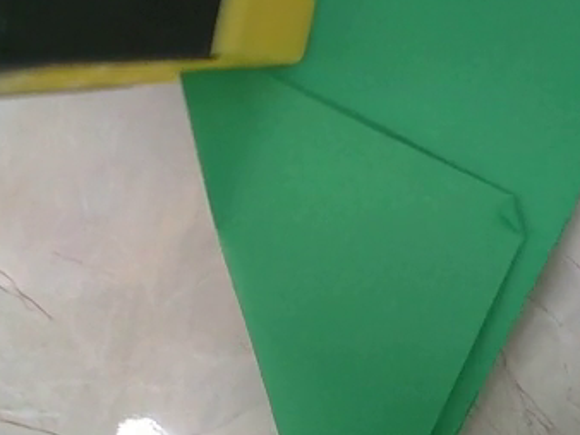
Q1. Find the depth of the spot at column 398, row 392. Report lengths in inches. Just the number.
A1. 5.3

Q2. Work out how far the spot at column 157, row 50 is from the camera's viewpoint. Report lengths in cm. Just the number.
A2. 10.1

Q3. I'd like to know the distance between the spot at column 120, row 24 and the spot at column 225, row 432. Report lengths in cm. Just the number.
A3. 10.0

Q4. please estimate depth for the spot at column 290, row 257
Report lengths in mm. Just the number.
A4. 141

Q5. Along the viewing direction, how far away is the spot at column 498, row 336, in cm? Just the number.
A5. 13.5

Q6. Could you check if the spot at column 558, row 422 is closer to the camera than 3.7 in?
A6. no

